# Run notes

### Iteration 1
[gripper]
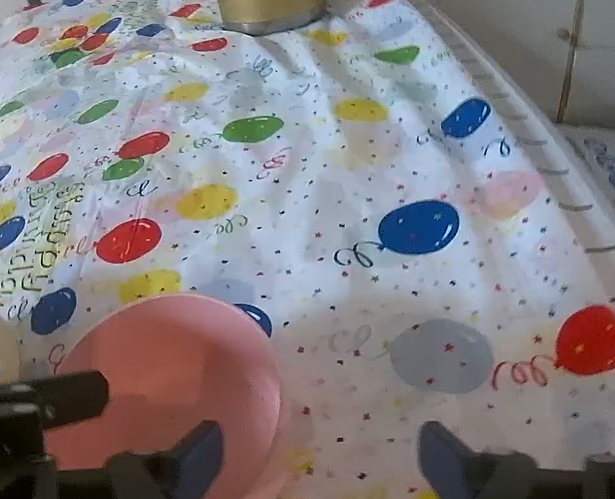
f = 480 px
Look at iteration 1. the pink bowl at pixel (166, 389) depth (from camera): 8.8 inches

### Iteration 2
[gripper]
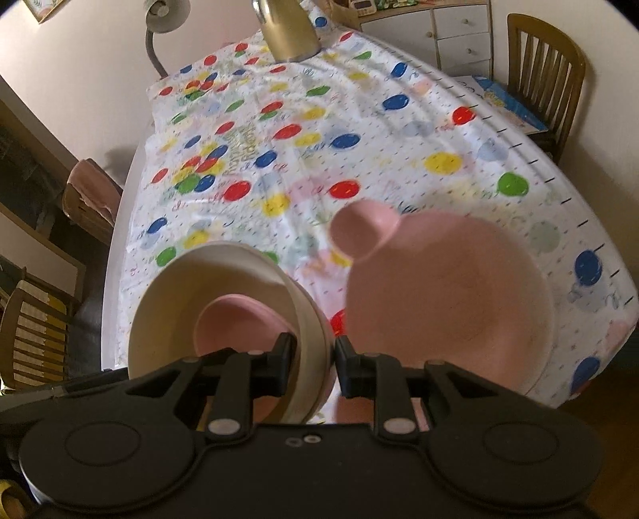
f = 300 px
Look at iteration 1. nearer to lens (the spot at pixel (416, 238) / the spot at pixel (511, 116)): The spot at pixel (416, 238)
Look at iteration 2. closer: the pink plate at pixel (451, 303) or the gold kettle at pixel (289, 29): The pink plate
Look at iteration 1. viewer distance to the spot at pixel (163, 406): 8.7 inches
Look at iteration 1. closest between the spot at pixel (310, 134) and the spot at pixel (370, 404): The spot at pixel (370, 404)
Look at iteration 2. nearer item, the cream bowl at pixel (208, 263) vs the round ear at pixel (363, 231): The cream bowl
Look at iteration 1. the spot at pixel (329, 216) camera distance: 12.3 inches
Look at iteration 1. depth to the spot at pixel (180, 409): 8.7 inches
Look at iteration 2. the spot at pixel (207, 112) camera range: 26.4 inches
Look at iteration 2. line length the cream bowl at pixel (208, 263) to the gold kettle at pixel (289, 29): 30.2 inches
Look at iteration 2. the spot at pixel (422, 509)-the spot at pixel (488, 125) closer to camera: The spot at pixel (422, 509)
